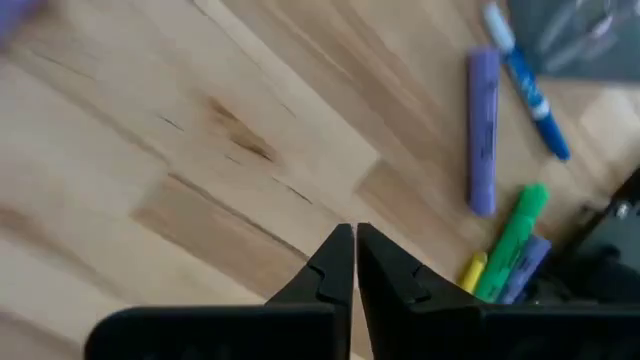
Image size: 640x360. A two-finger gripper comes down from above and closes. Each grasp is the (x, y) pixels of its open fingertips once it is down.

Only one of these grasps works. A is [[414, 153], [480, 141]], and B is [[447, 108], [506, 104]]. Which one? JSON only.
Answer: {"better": "B", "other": "finger_hits_object"}

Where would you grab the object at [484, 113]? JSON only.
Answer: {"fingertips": [[456, 142], [499, 134]]}

